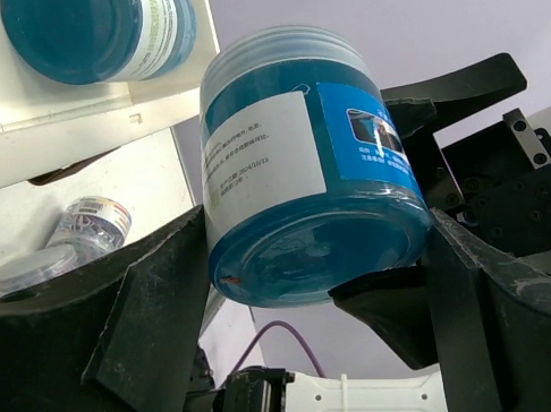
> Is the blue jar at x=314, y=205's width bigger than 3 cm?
yes
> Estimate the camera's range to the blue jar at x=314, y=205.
10.8 cm
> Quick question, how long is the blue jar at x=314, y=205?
8.3 cm
